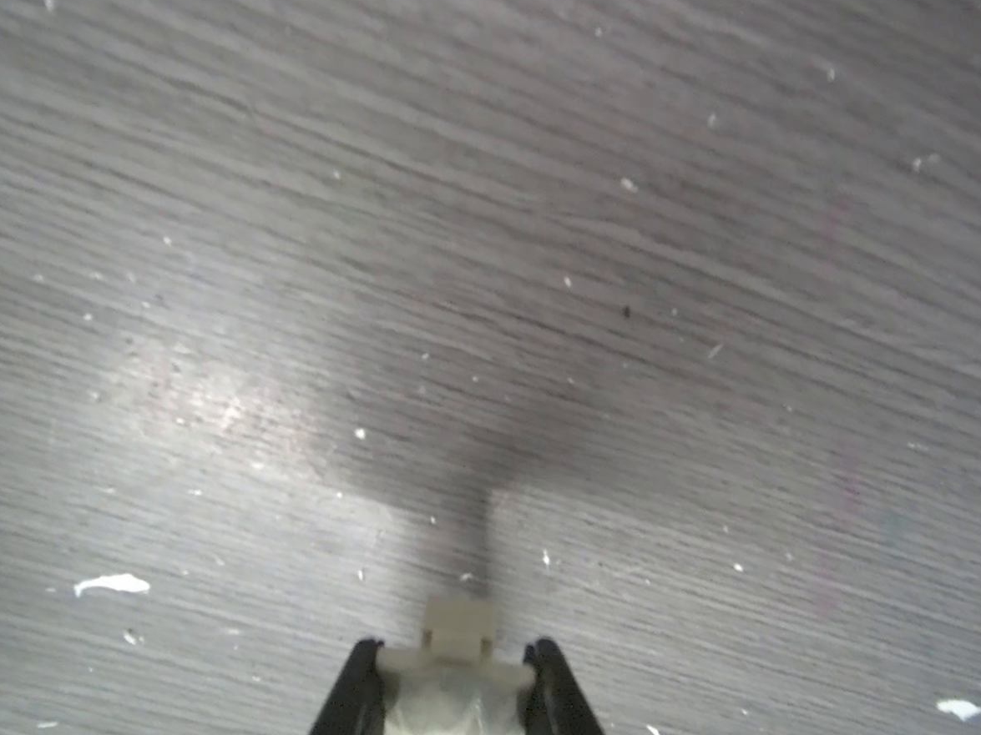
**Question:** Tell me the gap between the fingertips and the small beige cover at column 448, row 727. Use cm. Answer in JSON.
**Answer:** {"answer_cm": 0.8}

